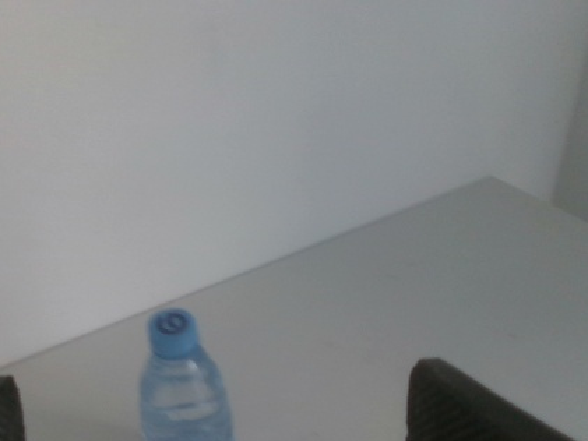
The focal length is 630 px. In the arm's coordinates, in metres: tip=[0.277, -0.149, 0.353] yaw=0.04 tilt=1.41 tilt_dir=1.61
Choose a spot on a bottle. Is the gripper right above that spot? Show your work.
Bottle: at (189, 417)
Where the gripper would land: below the image
Offset right in the image ≈ -0.021 m
Offset up in the image ≈ 0.202 m
Image right, in the arm's axes = (cos(yaw), sin(yaw)) = (cos(0.04), sin(0.04)) = (0.999, 0.040)
Image up, in the arm's axes = (-sin(yaw), cos(yaw)) = (-0.040, 0.999)
Move = offset right × image right + offset up × image up = -0.021 × (0.999, 0.040) + 0.202 × (-0.040, 0.999) = (-0.029, 0.201) m
Target = tip + move = (0.277, -0.149) + (-0.029, 0.201) = (0.248, 0.052) m
Distance to move = √((-0.029)² + 0.201²) = 0.203 m
Lined up (within 0.02 m)? 0.203 ≥ 0.02, so no
